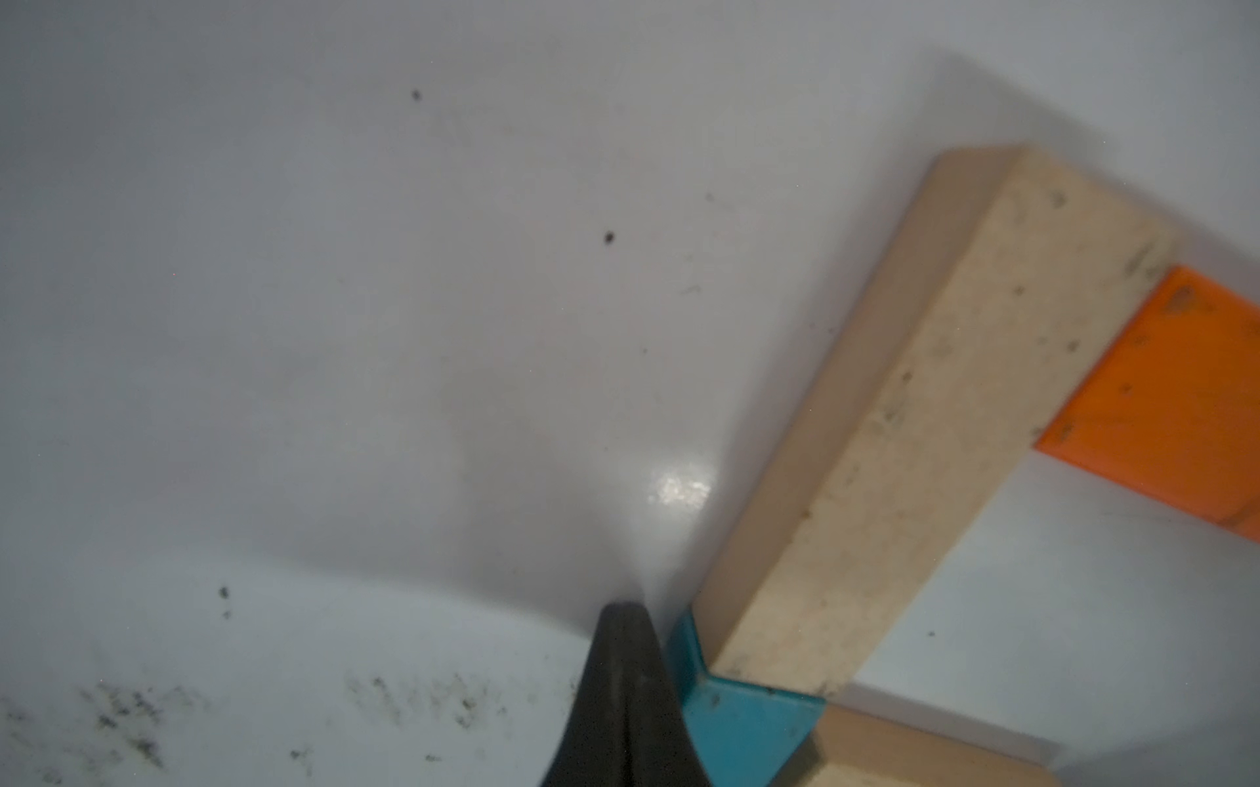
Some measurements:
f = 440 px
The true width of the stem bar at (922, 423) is 3.2 cm.
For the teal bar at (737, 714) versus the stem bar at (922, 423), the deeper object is the teal bar.
